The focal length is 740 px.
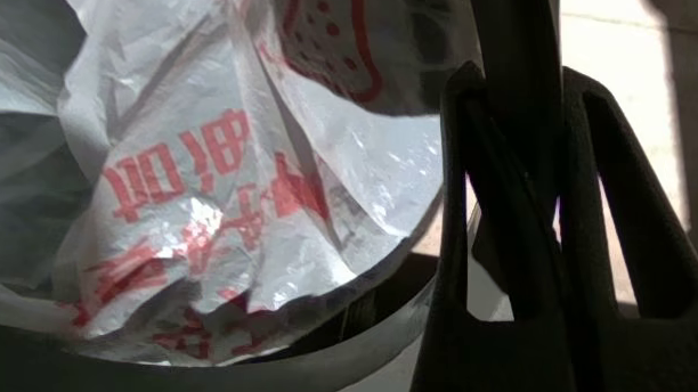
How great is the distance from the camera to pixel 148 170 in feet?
0.664

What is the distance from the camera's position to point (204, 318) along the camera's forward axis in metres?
0.205

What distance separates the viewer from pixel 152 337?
0.685 ft

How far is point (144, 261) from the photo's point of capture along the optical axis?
0.655 ft

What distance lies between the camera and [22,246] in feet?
0.750

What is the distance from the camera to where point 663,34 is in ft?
1.395

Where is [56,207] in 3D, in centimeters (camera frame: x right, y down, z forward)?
(-8.2, 0.3, 22.9)

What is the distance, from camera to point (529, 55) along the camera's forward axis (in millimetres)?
96

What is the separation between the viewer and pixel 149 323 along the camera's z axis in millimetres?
206

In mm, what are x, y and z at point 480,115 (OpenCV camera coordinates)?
(19, -12, 105)

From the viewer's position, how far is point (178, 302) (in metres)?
0.203
